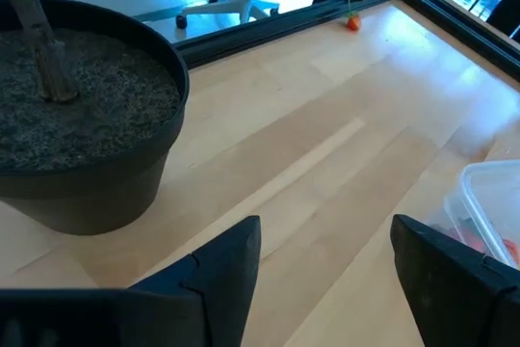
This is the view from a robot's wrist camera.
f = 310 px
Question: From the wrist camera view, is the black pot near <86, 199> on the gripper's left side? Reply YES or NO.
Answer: YES.

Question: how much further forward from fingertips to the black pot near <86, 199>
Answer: 4.3 centimeters.

